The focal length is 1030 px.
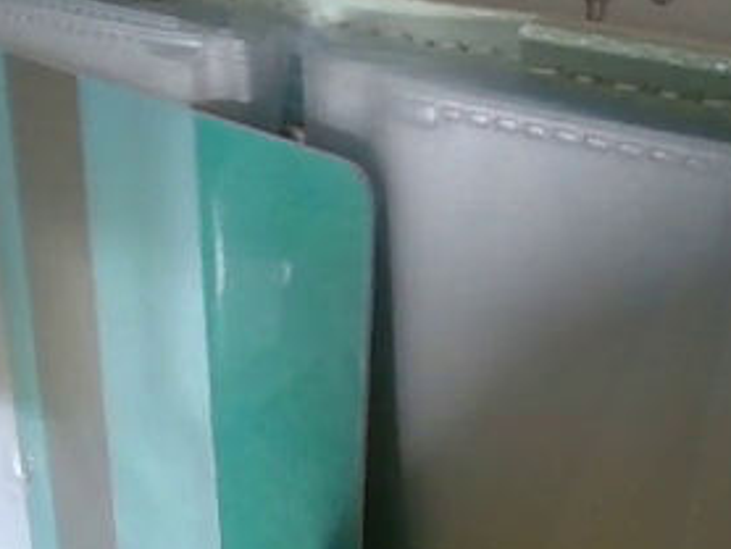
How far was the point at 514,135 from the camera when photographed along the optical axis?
7.1 cm

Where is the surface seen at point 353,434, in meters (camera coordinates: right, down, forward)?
(-0.001, 0.014, 0.088)

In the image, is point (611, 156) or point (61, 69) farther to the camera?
point (61, 69)

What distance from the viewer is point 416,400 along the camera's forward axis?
0.085m

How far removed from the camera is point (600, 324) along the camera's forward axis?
72 millimetres

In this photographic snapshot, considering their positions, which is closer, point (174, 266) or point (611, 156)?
point (611, 156)

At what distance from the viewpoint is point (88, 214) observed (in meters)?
0.104

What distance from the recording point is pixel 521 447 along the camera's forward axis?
0.262 ft

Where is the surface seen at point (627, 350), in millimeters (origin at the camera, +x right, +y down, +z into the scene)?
(18, 5, 71)

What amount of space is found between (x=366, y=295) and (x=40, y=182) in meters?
0.046

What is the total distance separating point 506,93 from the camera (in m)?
0.071

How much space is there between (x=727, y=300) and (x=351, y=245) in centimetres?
2.9

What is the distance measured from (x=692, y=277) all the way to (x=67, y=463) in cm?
8.4

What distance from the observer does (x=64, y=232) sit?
109mm

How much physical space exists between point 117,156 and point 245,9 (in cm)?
2.0

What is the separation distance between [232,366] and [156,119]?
0.94 inches

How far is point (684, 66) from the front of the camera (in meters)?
0.065

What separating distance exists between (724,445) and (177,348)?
53mm

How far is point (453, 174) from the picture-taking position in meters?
0.075

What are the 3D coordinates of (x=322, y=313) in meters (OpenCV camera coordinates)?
(-0.004, 0.003, 0.086)

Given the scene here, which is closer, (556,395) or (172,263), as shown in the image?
(556,395)
